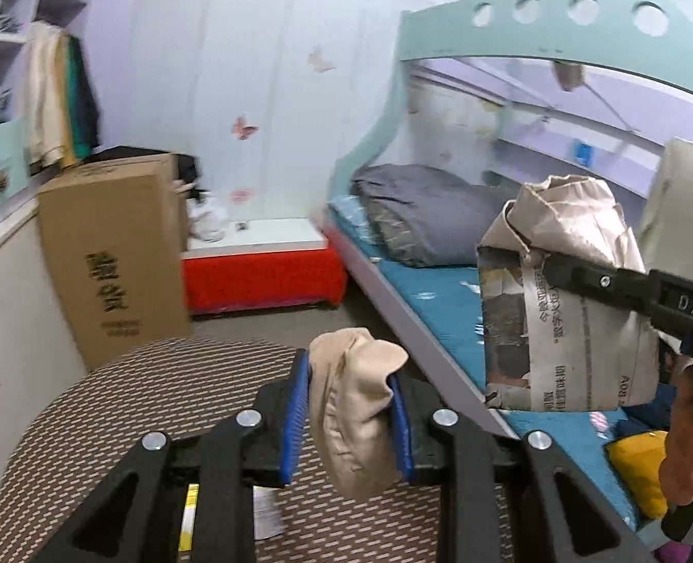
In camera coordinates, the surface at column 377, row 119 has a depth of sixty-one inches.
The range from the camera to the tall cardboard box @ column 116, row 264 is thirty-one inches.
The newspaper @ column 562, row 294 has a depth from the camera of six inches.
